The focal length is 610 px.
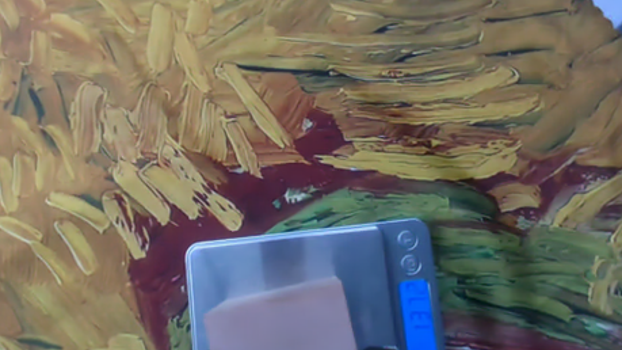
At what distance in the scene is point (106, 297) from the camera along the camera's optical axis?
12.55 inches

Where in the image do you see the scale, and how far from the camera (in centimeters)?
[270,263], 31.0 centimeters

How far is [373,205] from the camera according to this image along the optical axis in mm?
325

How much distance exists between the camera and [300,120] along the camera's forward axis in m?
0.331

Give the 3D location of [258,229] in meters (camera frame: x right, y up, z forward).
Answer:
(-0.028, -0.029, 0.323)

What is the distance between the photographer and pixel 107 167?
32.8 centimetres

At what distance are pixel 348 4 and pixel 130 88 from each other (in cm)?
12.8

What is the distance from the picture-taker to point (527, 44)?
33.7 cm

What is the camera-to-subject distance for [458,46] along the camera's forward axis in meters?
0.336

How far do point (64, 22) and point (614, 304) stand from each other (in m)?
0.330

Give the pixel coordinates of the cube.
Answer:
(277, 328)

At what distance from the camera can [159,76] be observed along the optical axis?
335 millimetres

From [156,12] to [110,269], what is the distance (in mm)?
142

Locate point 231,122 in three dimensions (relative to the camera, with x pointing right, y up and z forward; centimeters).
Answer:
(-4.3, 2.8, 33.1)

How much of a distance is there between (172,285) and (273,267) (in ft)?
0.182

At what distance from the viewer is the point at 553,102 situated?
33.3 cm
